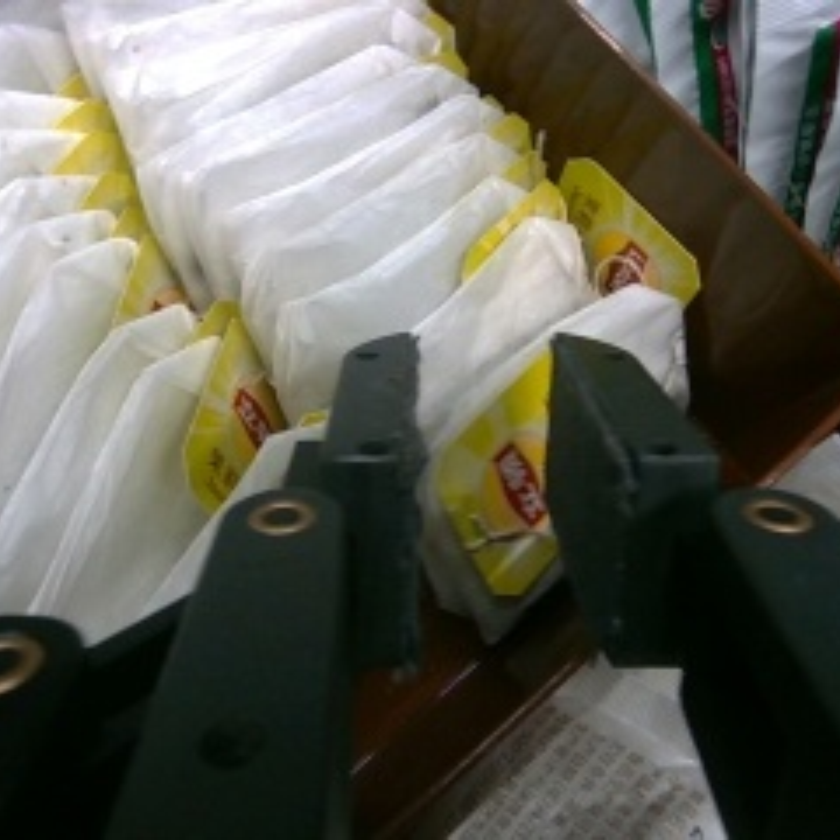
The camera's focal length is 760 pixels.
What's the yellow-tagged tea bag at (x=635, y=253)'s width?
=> 12 mm
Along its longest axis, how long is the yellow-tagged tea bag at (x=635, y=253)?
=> 27 mm
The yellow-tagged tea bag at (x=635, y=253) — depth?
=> 130 mm
